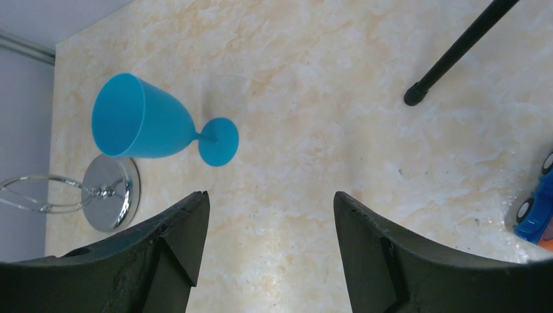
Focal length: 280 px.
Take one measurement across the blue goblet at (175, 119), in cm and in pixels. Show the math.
Real size ~ 18.0 cm
Edge pixels: (93, 112), (235, 125)
Size in the image = sqrt((235 - 93)**2 + (125 - 112)**2) = 143 px
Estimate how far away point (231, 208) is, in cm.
40.2
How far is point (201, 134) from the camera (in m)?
0.437
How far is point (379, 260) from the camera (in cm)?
8.5
